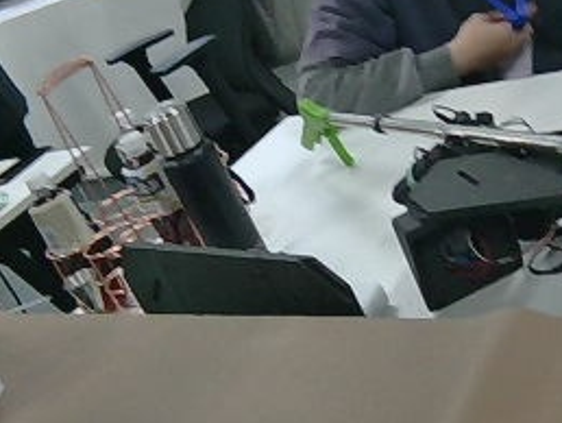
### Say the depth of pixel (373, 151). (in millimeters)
1368mm

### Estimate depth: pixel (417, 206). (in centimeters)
98.0cm

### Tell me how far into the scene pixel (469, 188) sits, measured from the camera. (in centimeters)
95.9cm

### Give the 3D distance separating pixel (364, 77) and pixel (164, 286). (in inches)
21.3in

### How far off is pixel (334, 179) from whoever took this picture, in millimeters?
1343mm

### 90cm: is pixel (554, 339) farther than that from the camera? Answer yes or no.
no

